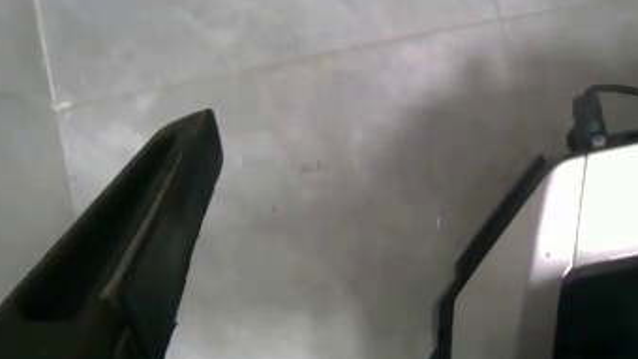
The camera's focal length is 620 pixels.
the spot at (203, 53) distance to camera: 29.3 inches
the spot at (107, 64) camera distance: 30.0 inches
measured depth of the spot at (515, 301): 18.6 inches
straight-line distance the spot at (259, 269) to the spot at (515, 301): 13.8 inches
line length the spot at (304, 78) to the spot at (107, 64): 9.2 inches
measured distance the spot at (203, 53) to the spot at (220, 316): 12.2 inches
the spot at (220, 316) depth (from camera): 29.8 inches
